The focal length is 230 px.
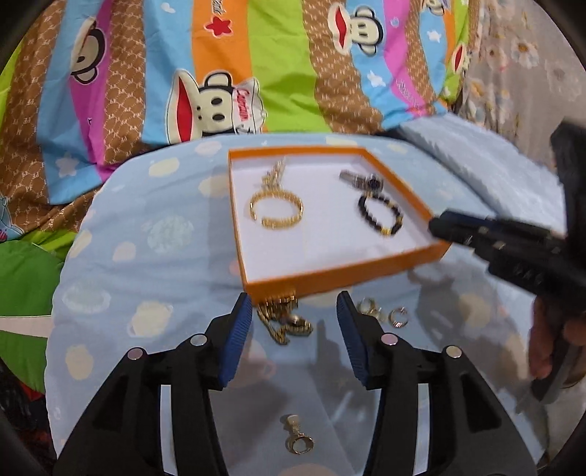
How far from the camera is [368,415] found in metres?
0.112

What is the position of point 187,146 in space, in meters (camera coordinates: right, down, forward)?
(-0.185, -0.160, 0.341)

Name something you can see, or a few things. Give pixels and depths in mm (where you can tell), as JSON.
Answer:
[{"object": "green cushion", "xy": [26, 300]}, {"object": "dark-faced watch", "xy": [363, 181], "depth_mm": 282}, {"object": "orange tray", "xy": [344, 276], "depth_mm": 168}, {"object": "gold watch", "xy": [286, 322], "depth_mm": 156}, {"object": "gold bangle", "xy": [277, 211]}, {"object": "black bead bracelet", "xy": [381, 220]}]

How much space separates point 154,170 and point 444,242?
0.390 m

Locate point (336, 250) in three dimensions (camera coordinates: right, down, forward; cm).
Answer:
(4.1, 1.2, 21.2)

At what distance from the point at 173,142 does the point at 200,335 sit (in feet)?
1.409

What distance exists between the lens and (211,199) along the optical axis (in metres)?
0.249

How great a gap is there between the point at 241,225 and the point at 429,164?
0.405m

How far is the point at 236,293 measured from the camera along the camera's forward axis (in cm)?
17.2

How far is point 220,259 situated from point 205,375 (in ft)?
0.455

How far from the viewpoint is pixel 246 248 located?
202 mm

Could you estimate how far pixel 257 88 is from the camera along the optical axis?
40.4 cm

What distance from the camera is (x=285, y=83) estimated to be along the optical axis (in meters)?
0.421

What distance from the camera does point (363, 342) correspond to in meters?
0.076

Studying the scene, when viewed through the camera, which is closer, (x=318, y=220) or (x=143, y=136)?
(x=318, y=220)

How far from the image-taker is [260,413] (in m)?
0.112

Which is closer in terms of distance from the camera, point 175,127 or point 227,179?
point 227,179

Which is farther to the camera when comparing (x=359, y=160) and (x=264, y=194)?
(x=359, y=160)
